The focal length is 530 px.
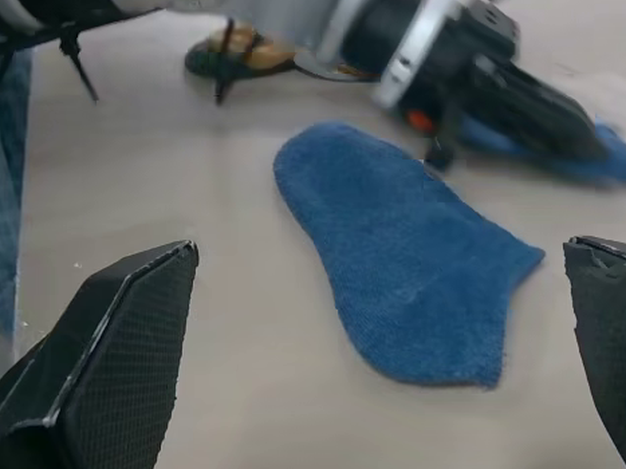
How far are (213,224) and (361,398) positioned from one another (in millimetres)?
111

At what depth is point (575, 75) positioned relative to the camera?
37.5 centimetres

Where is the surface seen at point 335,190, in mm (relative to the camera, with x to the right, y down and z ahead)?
(11, -22, 256)

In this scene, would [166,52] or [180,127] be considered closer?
[180,127]

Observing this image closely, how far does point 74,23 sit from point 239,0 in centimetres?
9.4

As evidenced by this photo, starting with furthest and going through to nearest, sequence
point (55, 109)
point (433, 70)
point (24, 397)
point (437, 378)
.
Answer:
point (55, 109)
point (433, 70)
point (437, 378)
point (24, 397)

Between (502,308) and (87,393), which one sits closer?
(87,393)

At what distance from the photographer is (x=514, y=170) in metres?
0.270

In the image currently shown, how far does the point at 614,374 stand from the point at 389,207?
0.168 m

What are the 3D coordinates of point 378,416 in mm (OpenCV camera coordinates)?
(21, 57, 169)

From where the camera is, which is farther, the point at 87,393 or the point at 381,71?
the point at 381,71

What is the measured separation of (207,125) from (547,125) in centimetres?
18.9

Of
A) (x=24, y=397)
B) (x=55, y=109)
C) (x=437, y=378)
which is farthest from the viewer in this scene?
(x=55, y=109)

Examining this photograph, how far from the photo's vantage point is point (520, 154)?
27.6cm

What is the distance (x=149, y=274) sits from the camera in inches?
3.17

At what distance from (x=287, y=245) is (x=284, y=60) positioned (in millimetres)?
186

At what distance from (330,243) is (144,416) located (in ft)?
0.528

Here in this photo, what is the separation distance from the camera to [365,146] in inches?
10.81

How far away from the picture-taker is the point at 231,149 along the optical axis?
291 mm

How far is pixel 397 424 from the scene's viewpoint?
166 millimetres

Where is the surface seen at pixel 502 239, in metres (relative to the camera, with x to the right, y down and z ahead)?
(0.083, 0.002, 0.227)

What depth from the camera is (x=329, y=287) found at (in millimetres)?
213

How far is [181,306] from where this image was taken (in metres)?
0.094
